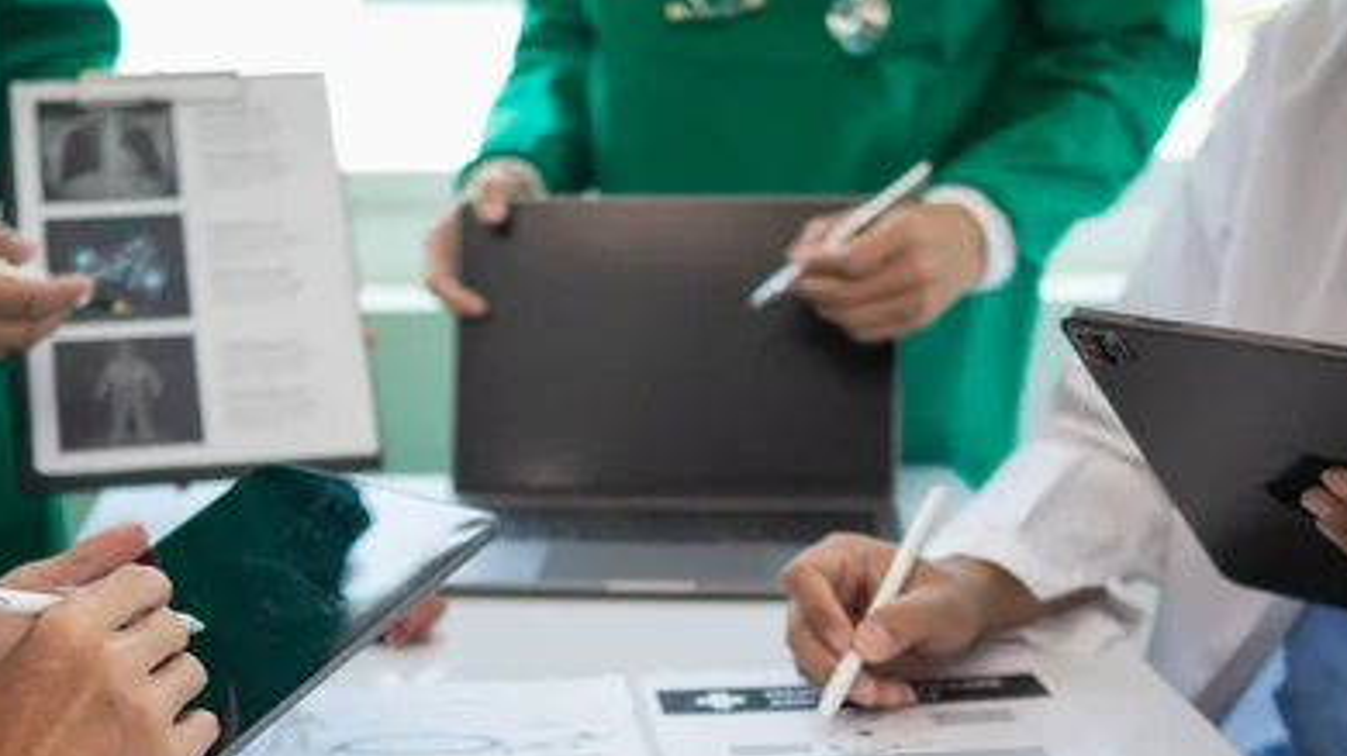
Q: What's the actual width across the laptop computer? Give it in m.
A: 0.30
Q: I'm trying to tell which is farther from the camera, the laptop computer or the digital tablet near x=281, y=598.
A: laptop computer
